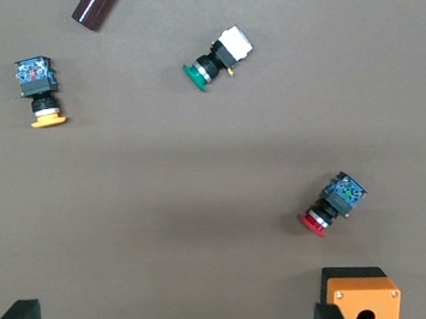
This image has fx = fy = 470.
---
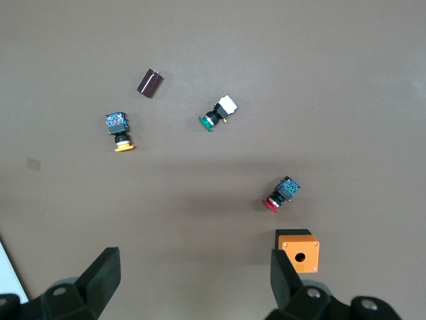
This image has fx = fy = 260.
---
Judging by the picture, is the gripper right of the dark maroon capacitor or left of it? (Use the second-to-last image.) right
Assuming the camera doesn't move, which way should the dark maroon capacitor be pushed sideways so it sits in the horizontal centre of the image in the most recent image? right
